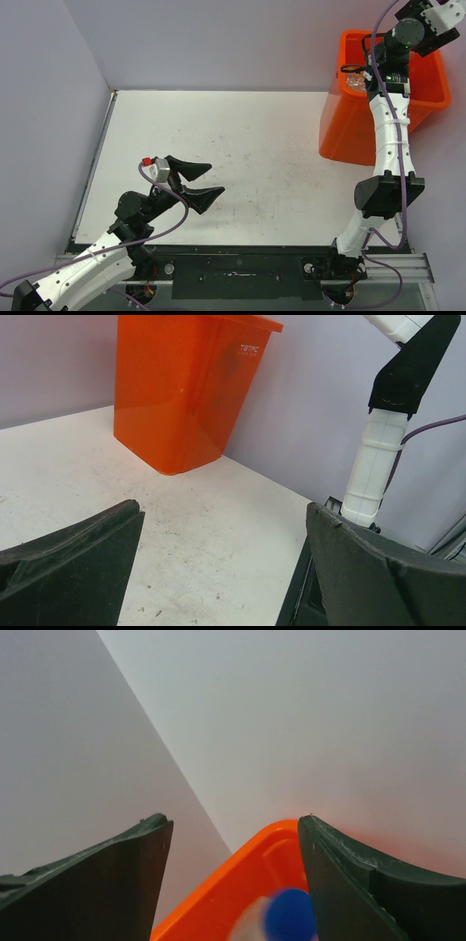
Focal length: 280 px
Measured from the fingertips, the bin at (239, 879) is 9.9 inches away.
